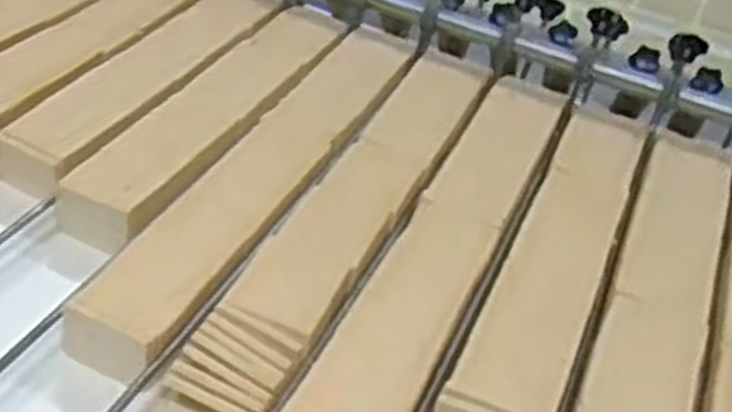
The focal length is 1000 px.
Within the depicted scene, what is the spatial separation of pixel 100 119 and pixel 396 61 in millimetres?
355

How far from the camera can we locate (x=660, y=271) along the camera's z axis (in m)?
0.871

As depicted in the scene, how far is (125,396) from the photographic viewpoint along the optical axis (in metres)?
0.724

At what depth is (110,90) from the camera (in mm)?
972

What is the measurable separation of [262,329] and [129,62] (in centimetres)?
39.7

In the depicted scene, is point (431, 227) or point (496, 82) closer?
point (431, 227)

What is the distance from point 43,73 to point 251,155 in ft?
0.816

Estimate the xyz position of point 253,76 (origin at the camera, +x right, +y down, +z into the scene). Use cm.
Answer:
(-11.7, -13.5, 103.4)

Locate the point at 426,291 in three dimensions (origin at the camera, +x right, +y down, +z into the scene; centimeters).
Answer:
(4.7, 6.8, 80.7)

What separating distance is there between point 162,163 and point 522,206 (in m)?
0.331

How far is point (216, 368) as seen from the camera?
2.397 ft

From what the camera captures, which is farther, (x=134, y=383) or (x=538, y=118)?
(x=538, y=118)

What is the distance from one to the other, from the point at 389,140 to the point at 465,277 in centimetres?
21.6

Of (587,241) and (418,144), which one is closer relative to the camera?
(587,241)

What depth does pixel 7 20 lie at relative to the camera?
1056mm

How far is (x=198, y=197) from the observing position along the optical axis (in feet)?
2.815

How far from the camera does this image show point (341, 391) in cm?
71.6

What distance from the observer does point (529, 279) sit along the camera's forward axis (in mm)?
837

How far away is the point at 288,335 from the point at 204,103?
319mm

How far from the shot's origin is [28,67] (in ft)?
3.277

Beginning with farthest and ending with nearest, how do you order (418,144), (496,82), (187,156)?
(496,82)
(418,144)
(187,156)

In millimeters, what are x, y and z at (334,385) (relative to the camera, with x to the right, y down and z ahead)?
(-23, 129, 720)

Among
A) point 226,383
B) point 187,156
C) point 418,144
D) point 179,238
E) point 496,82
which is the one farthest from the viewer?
point 496,82
